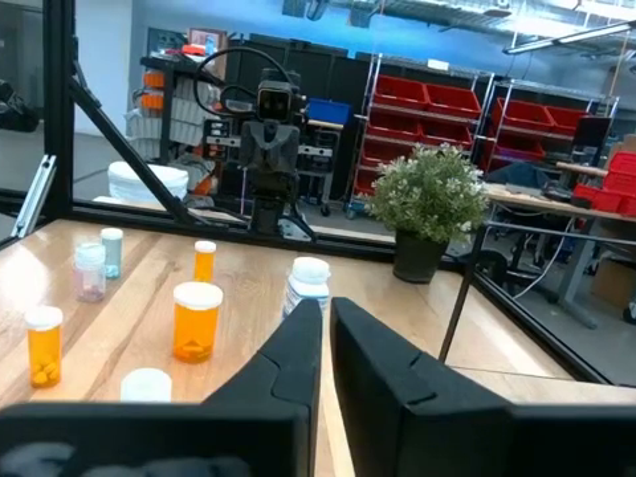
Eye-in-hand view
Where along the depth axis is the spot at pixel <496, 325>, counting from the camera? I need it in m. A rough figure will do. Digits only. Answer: 0.61
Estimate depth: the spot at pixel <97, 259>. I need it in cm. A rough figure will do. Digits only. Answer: 46
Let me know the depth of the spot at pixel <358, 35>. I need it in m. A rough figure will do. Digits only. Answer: 4.41
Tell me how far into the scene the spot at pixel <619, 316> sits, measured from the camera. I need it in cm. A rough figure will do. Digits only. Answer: 318
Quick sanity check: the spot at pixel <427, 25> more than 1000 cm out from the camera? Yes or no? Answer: No
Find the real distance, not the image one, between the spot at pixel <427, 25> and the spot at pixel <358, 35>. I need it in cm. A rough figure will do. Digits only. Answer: 70
